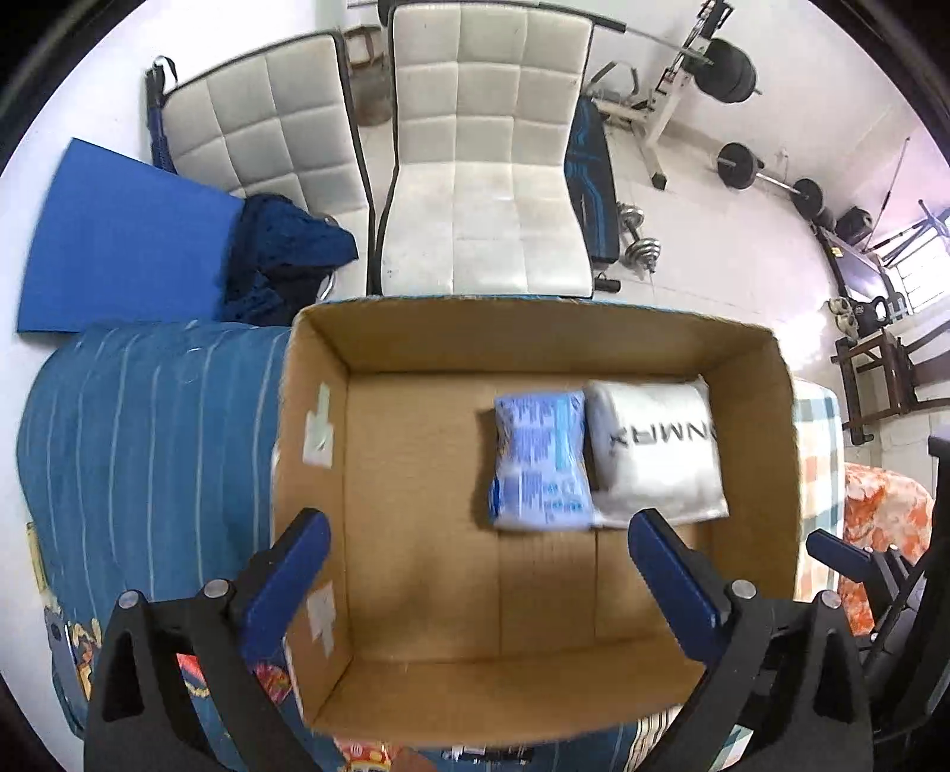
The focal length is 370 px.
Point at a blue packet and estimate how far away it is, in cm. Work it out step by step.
Position in the image: (539, 486)
Endpoints: (535, 393), (542, 529)
Size in the image = √((542 - 535)² + (529 - 393)²) = 136 px
Actual size ≈ 9.0 cm
Depth = focal length × actual size / size in the image = 370 × 9.0 / 136 = 24.5 cm
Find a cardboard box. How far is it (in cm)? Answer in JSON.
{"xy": [440, 628], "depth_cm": 24.3}
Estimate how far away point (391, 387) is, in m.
0.280
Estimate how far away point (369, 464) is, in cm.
26.7
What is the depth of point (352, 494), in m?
0.261
